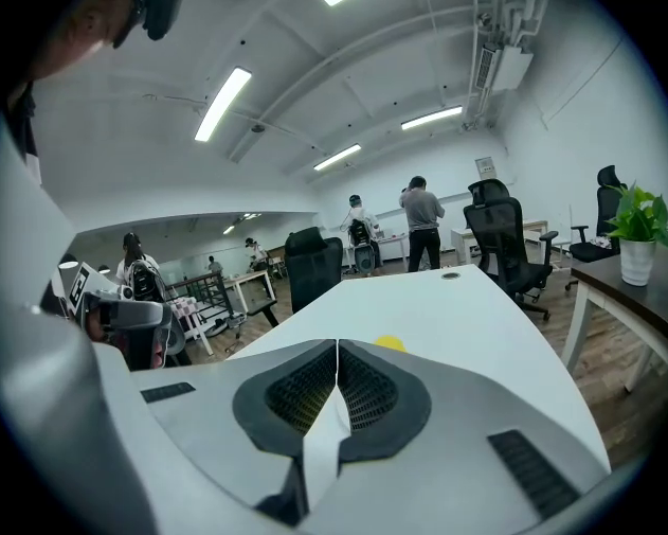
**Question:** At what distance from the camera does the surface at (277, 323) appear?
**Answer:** 1.14 meters

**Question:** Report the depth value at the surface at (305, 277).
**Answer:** 1.20 meters

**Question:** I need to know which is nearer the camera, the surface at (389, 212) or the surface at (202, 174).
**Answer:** the surface at (202, 174)

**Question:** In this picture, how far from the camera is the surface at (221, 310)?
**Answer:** 2.98 meters

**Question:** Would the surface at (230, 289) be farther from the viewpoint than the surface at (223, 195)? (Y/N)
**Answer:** Y

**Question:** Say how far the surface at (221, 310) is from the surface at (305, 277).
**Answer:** 2.92 meters

